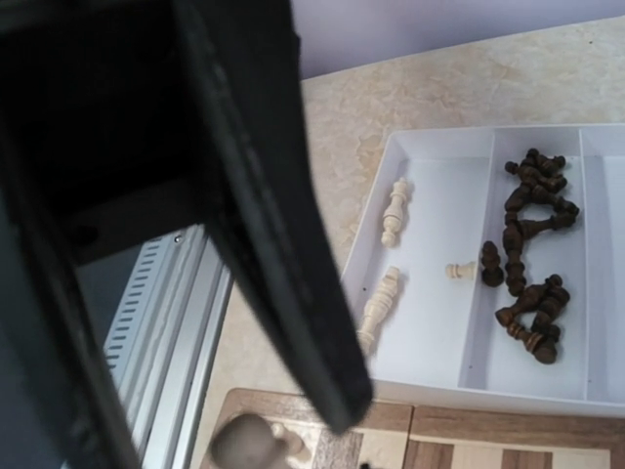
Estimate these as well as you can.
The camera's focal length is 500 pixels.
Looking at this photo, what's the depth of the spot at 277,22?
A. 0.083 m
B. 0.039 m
A

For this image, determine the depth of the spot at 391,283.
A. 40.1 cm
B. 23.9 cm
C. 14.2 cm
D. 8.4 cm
A

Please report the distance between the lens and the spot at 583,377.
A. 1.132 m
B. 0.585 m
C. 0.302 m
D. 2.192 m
C

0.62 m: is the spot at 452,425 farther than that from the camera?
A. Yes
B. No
B

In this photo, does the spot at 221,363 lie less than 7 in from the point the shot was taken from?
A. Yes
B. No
B

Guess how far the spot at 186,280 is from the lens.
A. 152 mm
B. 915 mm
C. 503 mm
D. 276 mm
C

